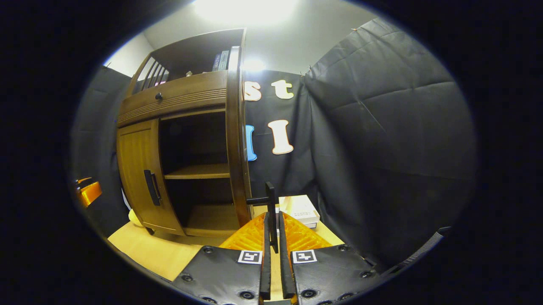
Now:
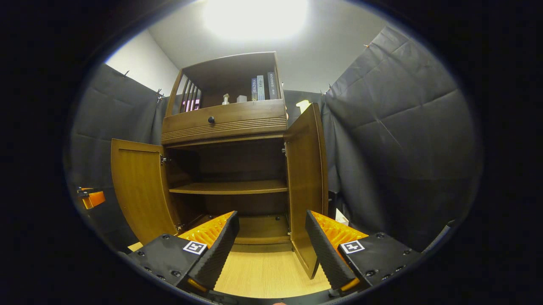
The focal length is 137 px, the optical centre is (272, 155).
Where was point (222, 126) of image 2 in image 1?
[169, 101]
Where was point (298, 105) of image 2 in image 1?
[273, 84]
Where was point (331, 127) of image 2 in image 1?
[308, 109]
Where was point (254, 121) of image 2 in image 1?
[201, 93]
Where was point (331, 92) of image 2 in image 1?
[311, 73]
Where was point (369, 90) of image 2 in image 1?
[351, 69]
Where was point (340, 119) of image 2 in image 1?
[317, 99]
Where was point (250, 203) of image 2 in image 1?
[212, 189]
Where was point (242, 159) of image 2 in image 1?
[202, 141]
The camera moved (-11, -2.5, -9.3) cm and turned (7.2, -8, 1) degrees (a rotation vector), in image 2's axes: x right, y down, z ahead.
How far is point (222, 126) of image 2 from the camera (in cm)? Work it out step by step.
Match in image 1: (169, 101)
Lens distortion: too large to triangulate
Estimated depth ≈ 48.9 cm
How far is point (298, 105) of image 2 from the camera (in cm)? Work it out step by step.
Match in image 1: (273, 84)
Lens distortion: too large to triangulate
Estimated depth ≈ 141.7 cm
